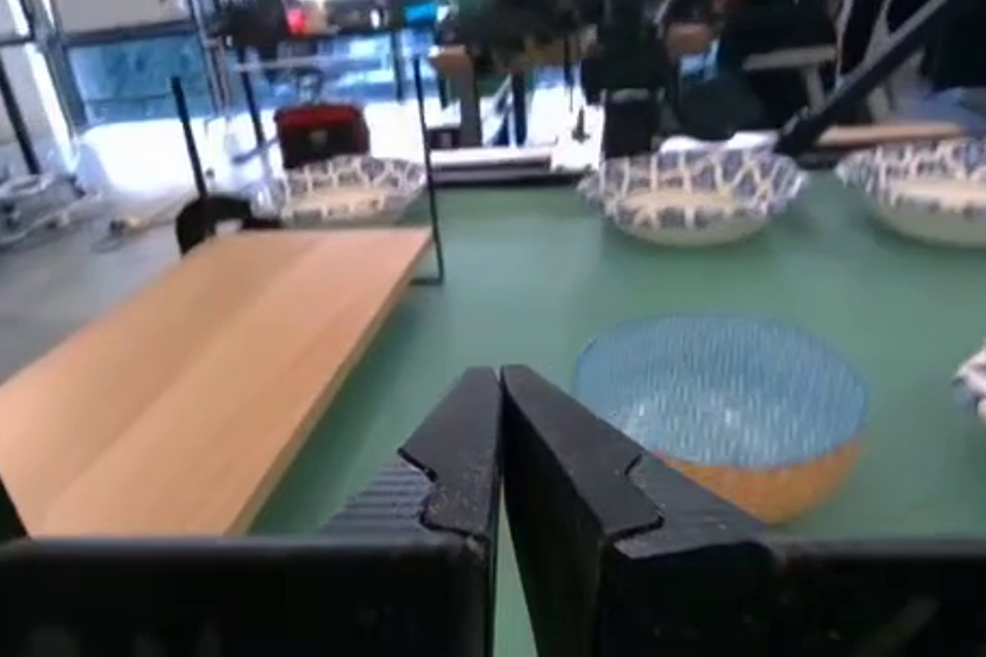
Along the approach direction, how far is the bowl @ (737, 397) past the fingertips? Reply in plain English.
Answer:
The bowl @ (737, 397): 20.6 centimetres.
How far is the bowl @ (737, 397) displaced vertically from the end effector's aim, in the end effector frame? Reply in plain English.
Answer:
Estimate: 11.8 centimetres down.
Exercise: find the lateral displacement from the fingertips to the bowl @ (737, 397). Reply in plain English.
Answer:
Close to 14.0 centimetres right.
